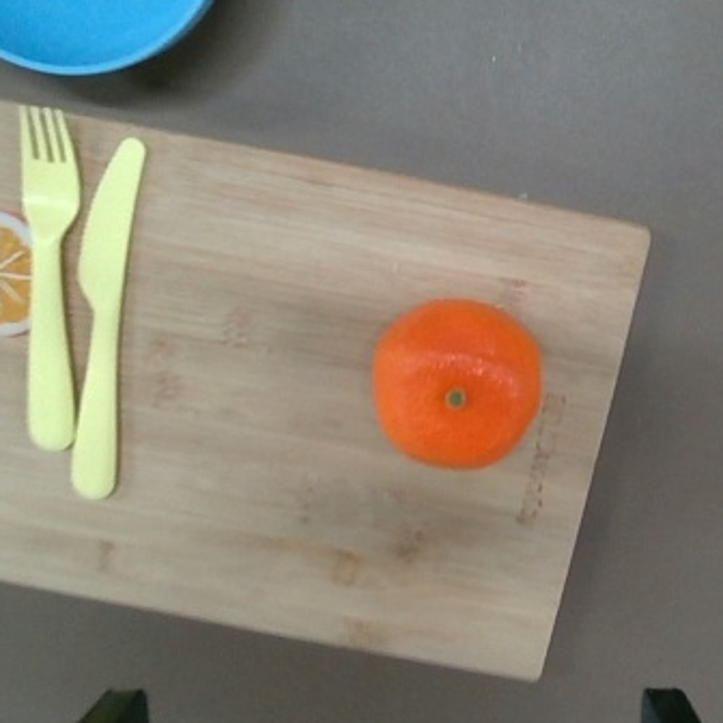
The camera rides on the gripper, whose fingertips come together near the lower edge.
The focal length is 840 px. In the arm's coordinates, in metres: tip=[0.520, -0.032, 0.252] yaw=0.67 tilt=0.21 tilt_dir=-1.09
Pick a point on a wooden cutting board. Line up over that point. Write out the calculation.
Wooden cutting board: at (263, 511)
Going straight down, the gripper lands at: (441, 415)
Offset right in the picture ≈ -0.093 m
Offset up in the picture ≈ -0.068 m
Picture right, in the arm's axes = (cos(yaw), sin(yaw)) = (cos(0.67), sin(0.67)) = (0.784, 0.621)
Picture up, in the arm's axes = (-sin(yaw), cos(yaw)) = (-0.621, 0.784)
Move = offset right × picture right + offset up × picture up = -0.093 × (0.784, 0.621) + (-0.068) × (-0.621, 0.784) = (-0.031, -0.111) m
Target = tip + move = (0.520, -0.032) + (-0.031, -0.111) = (0.489, -0.143) m
Length of the move = √((-0.031)² + (-0.111)²) = 0.115 m
Lined up to begin with (within 0.02 m)? 0.115 ≥ 0.02, so no
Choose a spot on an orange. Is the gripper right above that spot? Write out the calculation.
Orange: at (455, 366)
Going straight down, the gripper lands at: (441, 415)
Offset right in the picture ≈ 0.006 m
Offset up in the picture ≈ 0.020 m
Picture right, in the arm's axes = (cos(yaw), sin(yaw)) = (cos(0.67), sin(0.67)) = (0.784, 0.621)
Picture up, in the arm's axes = (-sin(yaw), cos(yaw)) = (-0.621, 0.784)
Move = offset right × picture right + offset up × picture up = 0.006 × (0.784, 0.621) + 0.020 × (-0.621, 0.784) = (-0.008, 0.019) m
Target = tip + move = (0.520, -0.032) + (-0.008, 0.019) = (0.512, -0.013) m
Length of the move = √((-0.008)² + 0.019²) = 0.021 m
Lined up (within 0.02 m)? 0.021 ≥ 0.02, so no
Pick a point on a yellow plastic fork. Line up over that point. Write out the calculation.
Yellow plastic fork: at (48, 156)
Going straight down, the gripper lands at: (441, 415)
Offset right in the picture ≈ -0.175 m
Offset up in the picture ≈ 0.106 m
Picture right, in the arm's axes = (cos(yaw), sin(yaw)) = (cos(0.67), sin(0.67)) = (0.784, 0.621)
Picture up, in the arm's axes = (-sin(yaw), cos(yaw)) = (-0.621, 0.784)
Move = offset right × picture right + offset up × picture up = -0.175 × (0.784, 0.621) + 0.106 × (-0.621, 0.784) = (-0.203, -0.026) m
Target = tip + move = (0.520, -0.032) + (-0.203, -0.026) = (0.317, -0.058) m
Length of the move = √((-0.203)² + (-0.026)²) = 0.205 m
Lined up to begin with (within 0.02 m)? 0.205 ≥ 0.02, so no
